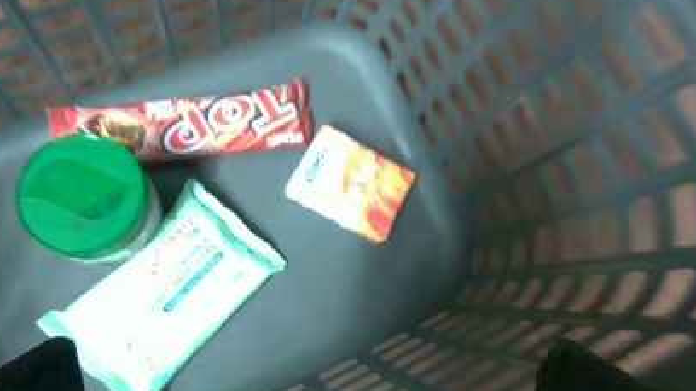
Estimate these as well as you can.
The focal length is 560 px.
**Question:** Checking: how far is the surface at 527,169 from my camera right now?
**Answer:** 30.9 centimeters

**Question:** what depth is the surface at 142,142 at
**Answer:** 36.4 centimeters

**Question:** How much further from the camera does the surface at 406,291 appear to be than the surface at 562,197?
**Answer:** 8.8 centimeters

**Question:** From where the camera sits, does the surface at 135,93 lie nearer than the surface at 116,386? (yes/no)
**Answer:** no

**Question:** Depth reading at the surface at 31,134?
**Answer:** 36.3 centimeters

